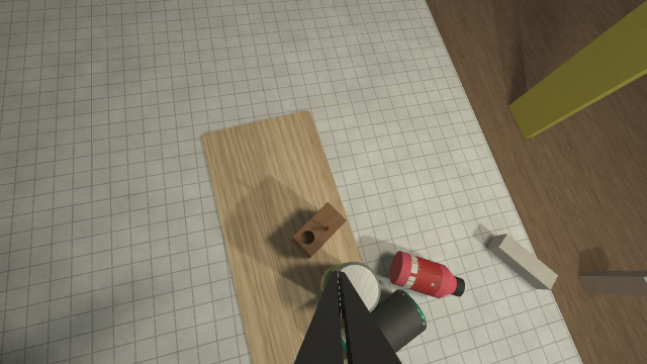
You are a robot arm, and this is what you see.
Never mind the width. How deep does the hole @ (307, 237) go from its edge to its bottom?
0.02 meters.

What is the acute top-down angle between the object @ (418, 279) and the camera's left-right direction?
17°.

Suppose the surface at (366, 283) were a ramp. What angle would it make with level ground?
0°.

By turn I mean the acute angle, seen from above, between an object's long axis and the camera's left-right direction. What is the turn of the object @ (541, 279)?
41°.

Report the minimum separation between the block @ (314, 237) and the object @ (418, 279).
0.11 meters.

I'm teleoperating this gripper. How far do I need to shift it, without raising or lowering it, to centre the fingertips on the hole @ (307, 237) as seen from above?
0.05 meters.

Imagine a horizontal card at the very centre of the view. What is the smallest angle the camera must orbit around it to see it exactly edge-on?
71°.

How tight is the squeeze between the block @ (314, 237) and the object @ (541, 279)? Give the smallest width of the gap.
0.28 meters.

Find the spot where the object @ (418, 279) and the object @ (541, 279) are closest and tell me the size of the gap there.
0.09 meters.

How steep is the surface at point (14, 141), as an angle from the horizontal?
0°.

